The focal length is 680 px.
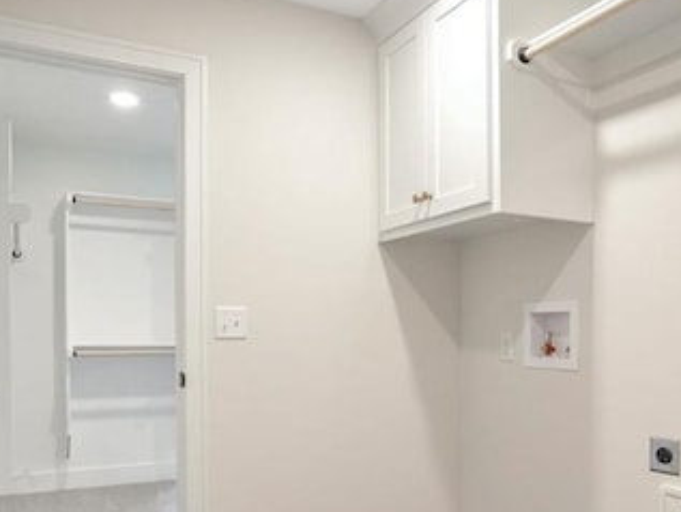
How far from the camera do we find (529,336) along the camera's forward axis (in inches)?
98.7

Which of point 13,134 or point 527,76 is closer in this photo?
point 527,76

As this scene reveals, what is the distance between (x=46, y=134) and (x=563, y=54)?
358 cm

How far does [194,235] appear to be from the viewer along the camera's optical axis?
8.27 ft

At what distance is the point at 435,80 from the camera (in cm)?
249

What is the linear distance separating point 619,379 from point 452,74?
3.87 feet

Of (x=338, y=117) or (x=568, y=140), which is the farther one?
(x=338, y=117)

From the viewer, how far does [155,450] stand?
4.95 meters

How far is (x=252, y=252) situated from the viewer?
261 cm

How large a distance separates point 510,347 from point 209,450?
3.96 feet

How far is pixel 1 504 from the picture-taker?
13.8 ft

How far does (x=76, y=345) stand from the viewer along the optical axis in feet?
15.5

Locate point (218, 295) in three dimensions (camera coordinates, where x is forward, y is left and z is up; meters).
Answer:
(2.53, 0.44, -0.15)

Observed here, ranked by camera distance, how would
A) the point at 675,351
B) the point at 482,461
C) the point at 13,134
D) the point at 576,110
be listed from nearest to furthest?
the point at 675,351
the point at 576,110
the point at 482,461
the point at 13,134

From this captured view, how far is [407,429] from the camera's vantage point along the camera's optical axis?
110 inches

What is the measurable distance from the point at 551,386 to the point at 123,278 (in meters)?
3.48

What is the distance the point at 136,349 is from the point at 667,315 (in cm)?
377

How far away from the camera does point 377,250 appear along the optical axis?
282 cm

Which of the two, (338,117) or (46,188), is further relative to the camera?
(46,188)

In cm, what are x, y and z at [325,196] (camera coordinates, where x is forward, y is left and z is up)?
(276, 5, 23)

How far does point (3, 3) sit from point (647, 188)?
2150 millimetres

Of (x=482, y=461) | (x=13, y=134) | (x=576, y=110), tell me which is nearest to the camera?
(x=576, y=110)

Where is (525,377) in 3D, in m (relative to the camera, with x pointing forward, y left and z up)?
(2.52, -0.71, -0.47)
